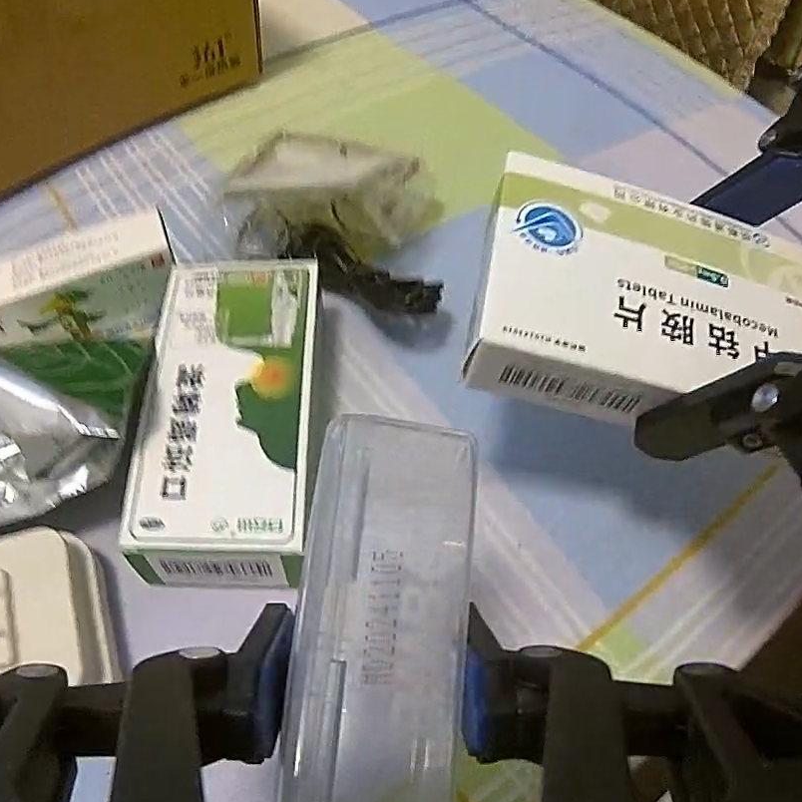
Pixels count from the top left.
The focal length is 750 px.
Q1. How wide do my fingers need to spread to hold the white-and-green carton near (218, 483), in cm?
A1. 5.3

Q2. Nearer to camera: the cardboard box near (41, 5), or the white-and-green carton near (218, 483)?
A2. white-and-green carton

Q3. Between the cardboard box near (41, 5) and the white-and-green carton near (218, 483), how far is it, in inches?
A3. 8.7

